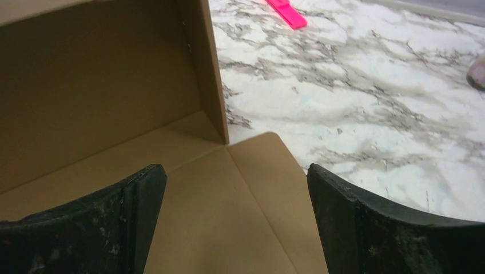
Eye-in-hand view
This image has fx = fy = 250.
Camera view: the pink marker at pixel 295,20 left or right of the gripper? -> My answer: right.
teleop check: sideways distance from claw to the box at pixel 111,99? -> It comes to 12.1cm left.
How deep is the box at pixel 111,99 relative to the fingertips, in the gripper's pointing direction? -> Estimated 9.9cm.
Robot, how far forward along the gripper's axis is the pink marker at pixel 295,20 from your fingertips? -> Approx. 31.9cm.
